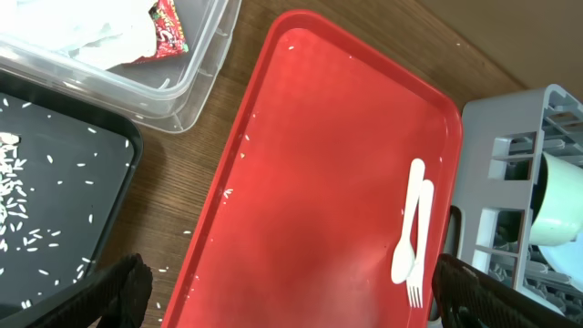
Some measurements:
The distance from the camera to the surface at (322, 221) comes out to 12.9 inches.
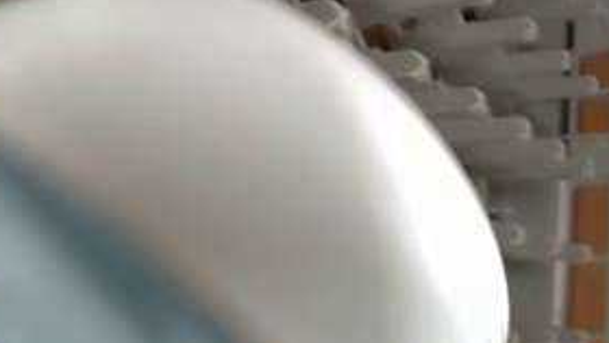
The distance from the camera to the surface at (605, 37) comes out to 19.4 inches.
